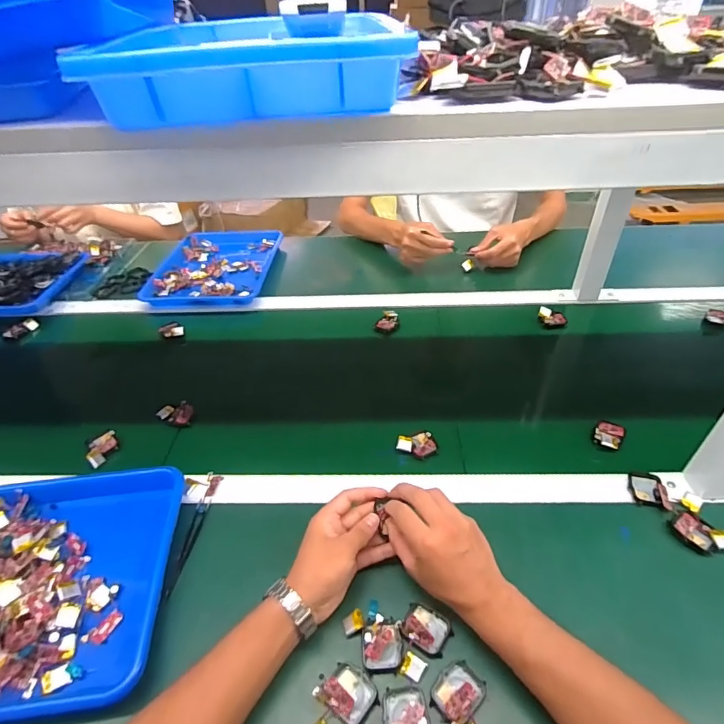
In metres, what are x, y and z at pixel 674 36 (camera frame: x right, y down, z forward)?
(0.237, -0.246, 0.337)

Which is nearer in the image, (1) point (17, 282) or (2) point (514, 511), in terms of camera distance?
(2) point (514, 511)

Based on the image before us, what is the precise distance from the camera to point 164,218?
1.232 meters

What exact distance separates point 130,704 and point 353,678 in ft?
0.655

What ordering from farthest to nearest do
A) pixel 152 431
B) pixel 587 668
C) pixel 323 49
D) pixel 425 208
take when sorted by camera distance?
pixel 425 208, pixel 152 431, pixel 587 668, pixel 323 49

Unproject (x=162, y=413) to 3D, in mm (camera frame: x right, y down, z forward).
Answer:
(-292, 77, 657)

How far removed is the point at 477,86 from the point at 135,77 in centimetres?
22.4

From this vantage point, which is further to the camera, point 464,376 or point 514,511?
point 464,376

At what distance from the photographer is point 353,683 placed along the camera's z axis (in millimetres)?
400

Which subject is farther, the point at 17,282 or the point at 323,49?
the point at 17,282

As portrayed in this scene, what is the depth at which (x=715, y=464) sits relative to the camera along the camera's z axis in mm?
490

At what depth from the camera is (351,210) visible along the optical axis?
42.19 inches

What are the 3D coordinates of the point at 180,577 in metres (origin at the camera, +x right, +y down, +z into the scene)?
(-0.200, 0.237, 0.489)

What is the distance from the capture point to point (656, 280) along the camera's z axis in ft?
4.505

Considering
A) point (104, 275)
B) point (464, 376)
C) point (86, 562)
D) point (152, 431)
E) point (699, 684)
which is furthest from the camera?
point (464, 376)

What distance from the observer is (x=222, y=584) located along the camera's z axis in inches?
19.95

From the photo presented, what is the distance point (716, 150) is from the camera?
0.320 m

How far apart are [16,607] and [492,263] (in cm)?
88.6

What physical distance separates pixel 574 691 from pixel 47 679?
1.512ft

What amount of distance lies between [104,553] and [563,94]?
2.032ft

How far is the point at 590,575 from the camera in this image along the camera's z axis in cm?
46.0

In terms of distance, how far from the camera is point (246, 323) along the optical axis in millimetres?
842

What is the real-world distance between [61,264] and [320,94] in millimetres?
900
